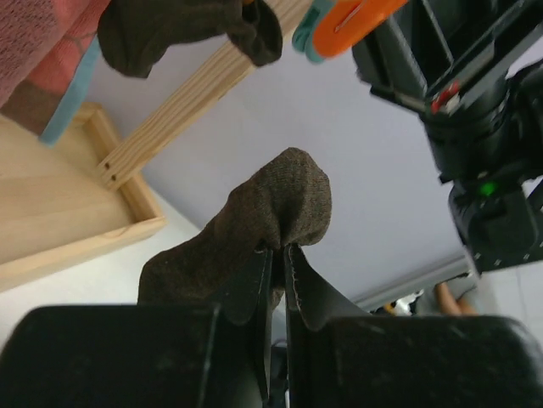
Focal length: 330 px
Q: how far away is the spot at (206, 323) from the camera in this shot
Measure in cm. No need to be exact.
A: 3 cm
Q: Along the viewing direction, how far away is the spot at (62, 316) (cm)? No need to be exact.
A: 3 cm
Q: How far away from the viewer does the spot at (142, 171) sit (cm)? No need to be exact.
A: 64 cm
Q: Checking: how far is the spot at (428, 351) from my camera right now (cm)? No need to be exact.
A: 3 cm
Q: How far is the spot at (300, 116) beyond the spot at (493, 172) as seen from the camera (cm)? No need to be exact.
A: 30 cm
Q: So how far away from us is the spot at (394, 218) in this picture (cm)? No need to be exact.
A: 66 cm
